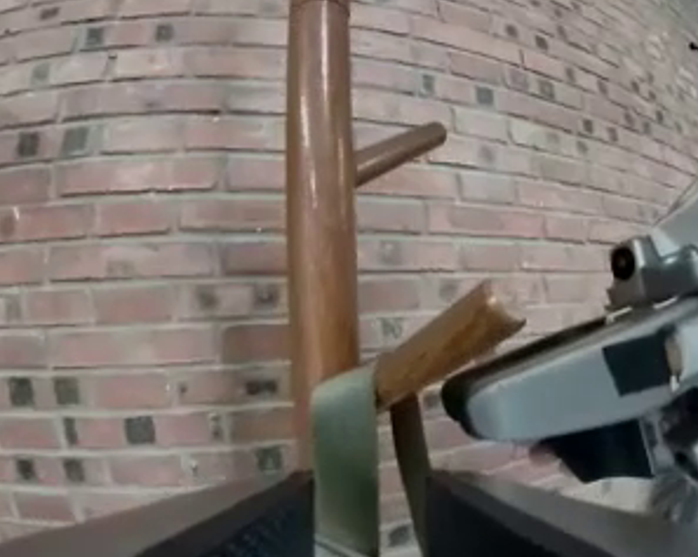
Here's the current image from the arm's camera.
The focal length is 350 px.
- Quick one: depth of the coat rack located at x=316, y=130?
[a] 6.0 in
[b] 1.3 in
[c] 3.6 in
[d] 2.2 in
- [a] 6.0 in
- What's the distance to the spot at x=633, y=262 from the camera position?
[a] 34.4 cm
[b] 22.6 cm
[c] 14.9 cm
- [c] 14.9 cm
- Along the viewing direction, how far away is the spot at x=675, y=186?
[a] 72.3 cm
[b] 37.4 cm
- [a] 72.3 cm
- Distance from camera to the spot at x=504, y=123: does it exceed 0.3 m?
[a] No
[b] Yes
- [b] Yes
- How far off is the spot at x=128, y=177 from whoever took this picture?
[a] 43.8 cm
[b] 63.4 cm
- [a] 43.8 cm
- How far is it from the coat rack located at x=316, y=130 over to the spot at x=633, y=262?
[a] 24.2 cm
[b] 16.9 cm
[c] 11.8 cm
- [b] 16.9 cm
